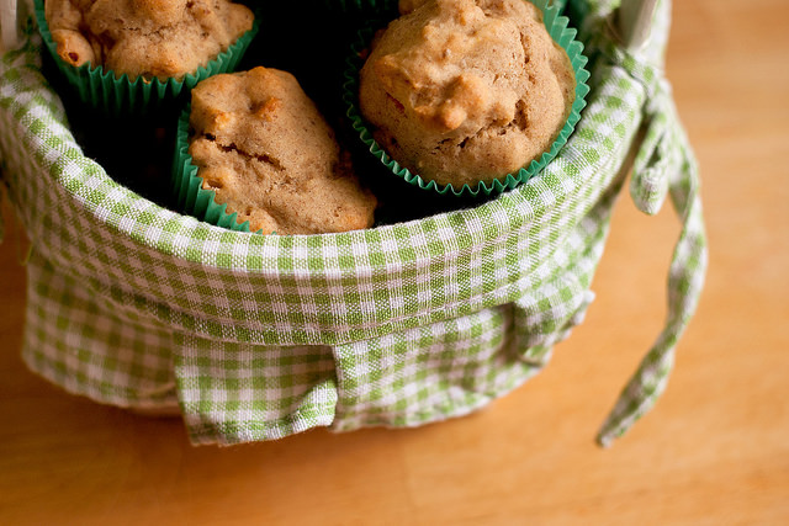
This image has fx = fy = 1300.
Operator: how wide the muffin in green paper liner located at (x=266, y=160) is?
Robot: Roughly 6.4 centimeters
Operator: Find the distance between the muffin in green paper liner located at (x=266, y=160) and the camera.
Robot: Roughly 38.2 centimeters
